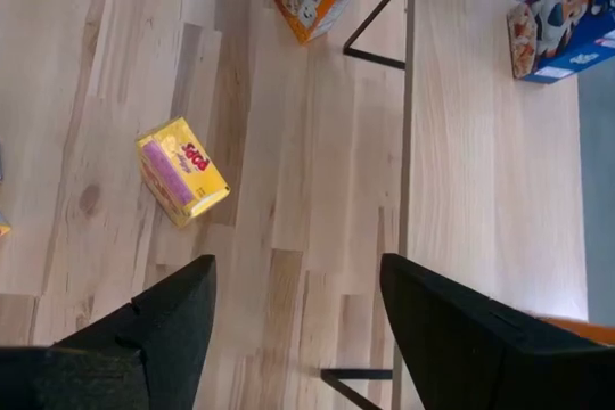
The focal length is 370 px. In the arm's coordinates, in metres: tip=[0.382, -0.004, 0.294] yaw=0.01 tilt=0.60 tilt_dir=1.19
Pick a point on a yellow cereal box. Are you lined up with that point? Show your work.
Yellow cereal box: at (181, 175)
Where the gripper would land, going straight down: (206, 273)
Offset right in the image ≈ -0.032 m
Offset up in the image ≈ 0.071 m
Image right, in the arm's axes = (cos(yaw), sin(yaw)) = (cos(0.01), sin(0.01)) = (1.000, 0.010)
Image up, in the arm's axes = (-sin(yaw), cos(yaw)) = (-0.010, 1.000)
Move = offset right × image right + offset up × image up = -0.032 × (1.000, 0.010) + 0.071 × (-0.010, 1.000) = (-0.033, 0.071) m
Target = tip + move = (0.382, -0.004) + (-0.033, 0.071) = (0.349, 0.067) m
Length of the move = √((-0.033)² + 0.071²) = 0.078 m
Lined up (within 0.02 m)? 0.078 ≥ 0.02, so no
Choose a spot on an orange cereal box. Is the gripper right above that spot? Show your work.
Orange cereal box: at (308, 18)
Where the gripper would land, going straight down: (206, 273)
Offset right in the image ≈ 0.104 m
Offset up in the image ≈ 0.295 m
Image right, in the arm's axes = (cos(yaw), sin(yaw)) = (cos(0.01), sin(0.01)) = (1.000, 0.010)
Image up, in the arm's axes = (-sin(yaw), cos(yaw)) = (-0.010, 1.000)
Move = offset right × image right + offset up × image up = 0.104 × (1.000, 0.010) + 0.295 × (-0.010, 1.000) = (0.101, 0.296) m
Target = tip + move = (0.382, -0.004) + (0.101, 0.296) = (0.483, 0.292) m
Length of the move = √(0.101² + 0.296²) = 0.313 m
Lined up (within 0.02 m)? 0.313 ≥ 0.02, so no
